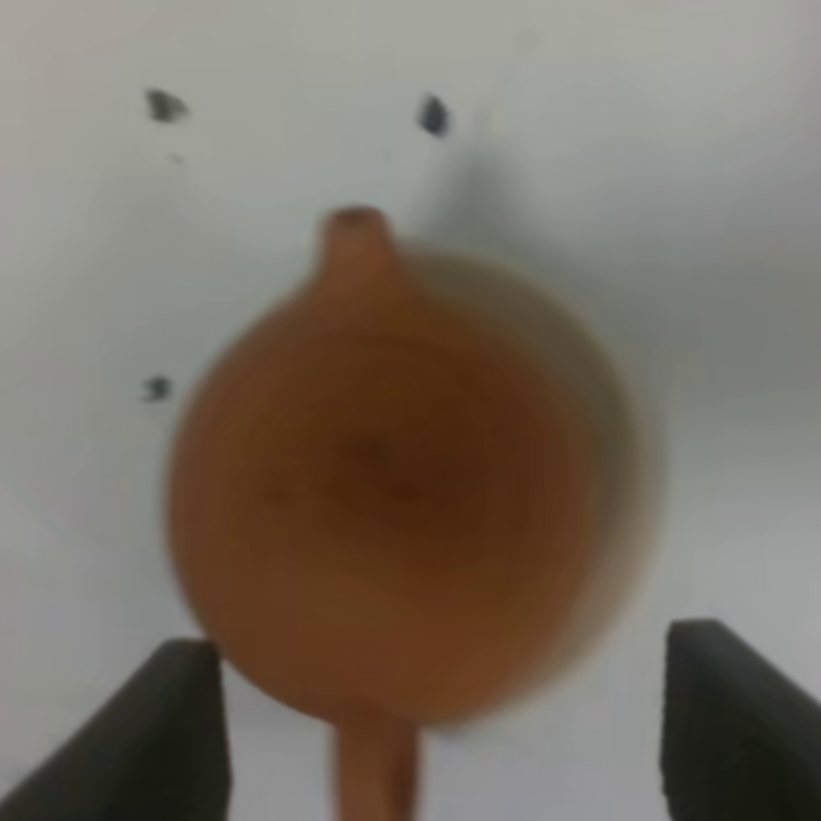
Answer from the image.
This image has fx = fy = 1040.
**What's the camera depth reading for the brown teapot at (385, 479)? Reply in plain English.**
Somewhere near 18.1 cm.

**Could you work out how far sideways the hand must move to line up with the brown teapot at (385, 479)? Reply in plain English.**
Approximately 0.3 cm to the left.

